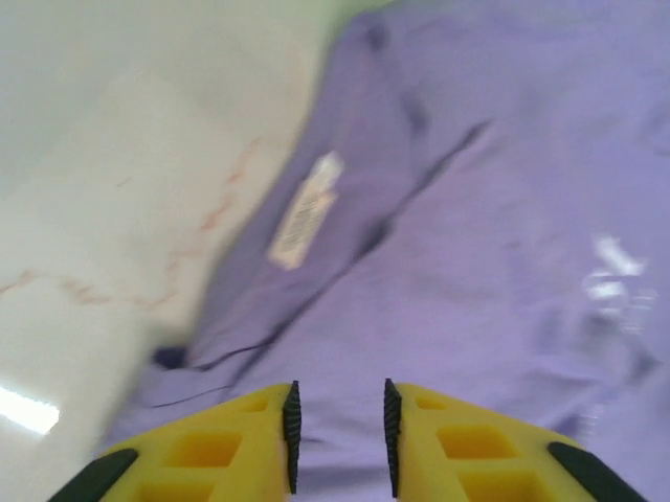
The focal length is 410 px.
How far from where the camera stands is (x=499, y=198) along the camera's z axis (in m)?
0.233

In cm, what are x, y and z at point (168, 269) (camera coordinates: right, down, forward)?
(-7.0, 0.8, 17.1)

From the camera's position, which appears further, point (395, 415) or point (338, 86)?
point (338, 86)

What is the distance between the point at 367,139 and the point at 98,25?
0.123 metres

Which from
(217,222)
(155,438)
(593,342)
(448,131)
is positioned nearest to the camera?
(155,438)

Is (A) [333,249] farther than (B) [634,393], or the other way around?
(B) [634,393]

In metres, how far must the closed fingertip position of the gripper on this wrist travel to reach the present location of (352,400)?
0.113

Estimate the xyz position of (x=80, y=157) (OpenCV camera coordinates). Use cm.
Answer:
(-10.0, -3.6, 16.0)

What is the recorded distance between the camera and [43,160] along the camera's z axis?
15.5 centimetres

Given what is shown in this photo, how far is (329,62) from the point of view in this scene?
19.6 cm

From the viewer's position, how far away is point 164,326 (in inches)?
6.73

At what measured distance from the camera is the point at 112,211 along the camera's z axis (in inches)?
6.45

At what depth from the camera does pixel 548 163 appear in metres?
0.246

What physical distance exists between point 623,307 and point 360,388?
19.4 cm

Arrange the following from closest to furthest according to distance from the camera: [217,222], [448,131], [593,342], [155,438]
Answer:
[155,438] < [217,222] < [448,131] < [593,342]

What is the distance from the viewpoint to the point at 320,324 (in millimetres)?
195

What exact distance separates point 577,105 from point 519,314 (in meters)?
0.136

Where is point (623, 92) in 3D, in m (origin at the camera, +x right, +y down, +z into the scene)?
(0.191, -0.105, 0.270)

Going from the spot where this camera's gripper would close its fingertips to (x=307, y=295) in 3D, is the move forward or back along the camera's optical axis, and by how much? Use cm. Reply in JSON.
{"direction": "forward", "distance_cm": 9.9}

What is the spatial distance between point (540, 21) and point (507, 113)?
0.211 feet

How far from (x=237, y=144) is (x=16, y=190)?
8.5cm

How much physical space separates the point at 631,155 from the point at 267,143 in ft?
0.807

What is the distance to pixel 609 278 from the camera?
266 millimetres

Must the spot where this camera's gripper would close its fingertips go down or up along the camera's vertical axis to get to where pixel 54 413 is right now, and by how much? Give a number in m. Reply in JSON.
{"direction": "down", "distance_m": 0.028}

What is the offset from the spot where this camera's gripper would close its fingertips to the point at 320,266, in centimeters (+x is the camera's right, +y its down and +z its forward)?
(-0.8, -2.7, 10.1)

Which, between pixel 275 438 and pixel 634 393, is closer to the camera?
pixel 275 438

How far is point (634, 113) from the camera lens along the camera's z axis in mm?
274
